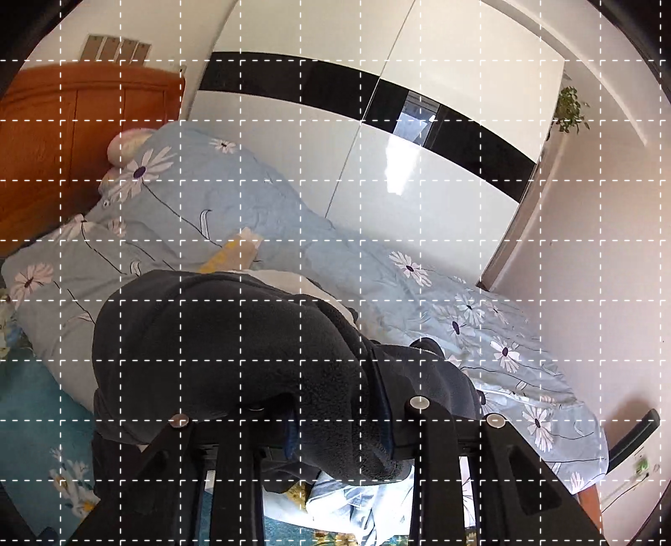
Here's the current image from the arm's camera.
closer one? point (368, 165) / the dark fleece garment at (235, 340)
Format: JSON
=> {"estimate": "dark fleece garment at (235, 340)"}
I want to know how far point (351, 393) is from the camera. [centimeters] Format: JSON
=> {"estimate_cm": 9}
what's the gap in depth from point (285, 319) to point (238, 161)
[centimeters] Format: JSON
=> {"estimate_cm": 72}
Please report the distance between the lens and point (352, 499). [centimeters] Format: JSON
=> {"estimate_cm": 24}
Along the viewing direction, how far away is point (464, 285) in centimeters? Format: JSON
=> {"estimate_cm": 123}
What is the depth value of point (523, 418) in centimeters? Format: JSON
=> {"estimate_cm": 50}
